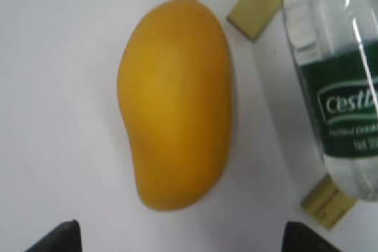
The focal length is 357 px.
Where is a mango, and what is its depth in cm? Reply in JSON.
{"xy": [176, 102], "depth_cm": 17.7}
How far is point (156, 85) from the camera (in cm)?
17.7
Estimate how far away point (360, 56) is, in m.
0.168
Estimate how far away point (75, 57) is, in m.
0.227
